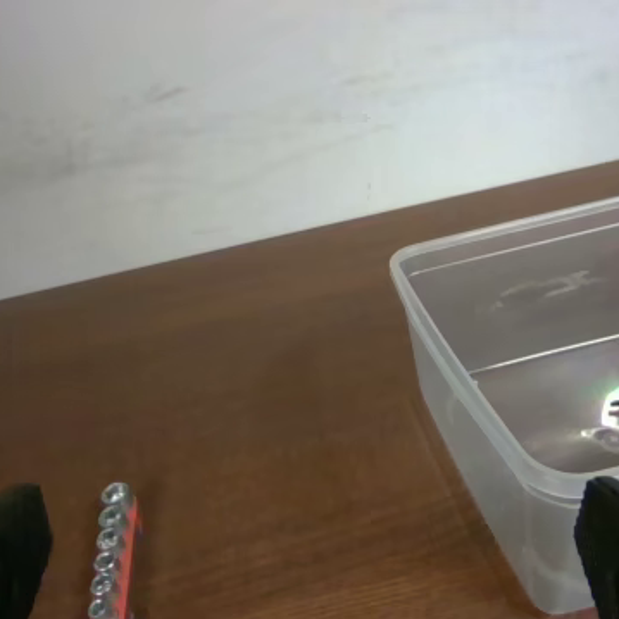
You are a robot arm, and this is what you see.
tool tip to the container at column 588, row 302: 31.9 cm.
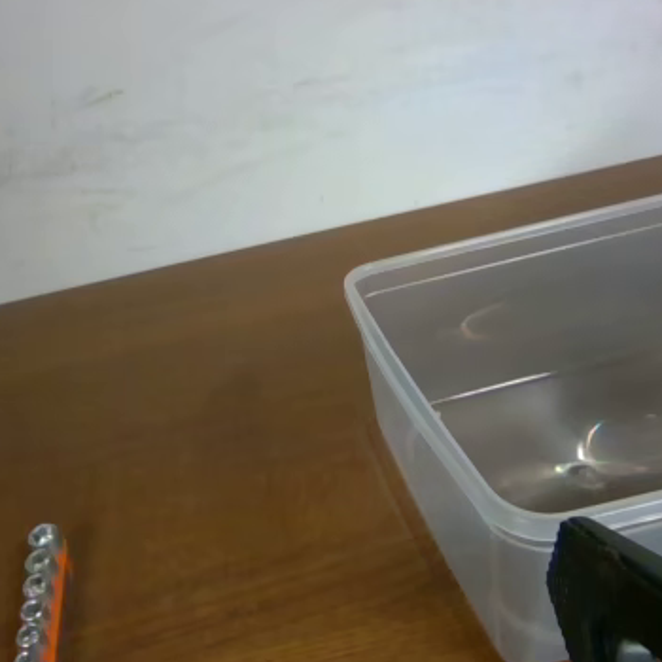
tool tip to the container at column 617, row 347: 35.3 cm.
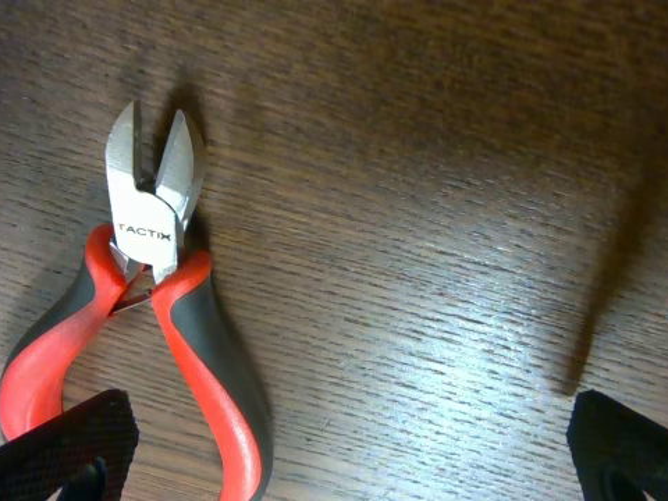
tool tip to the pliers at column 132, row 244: 5.5 cm.
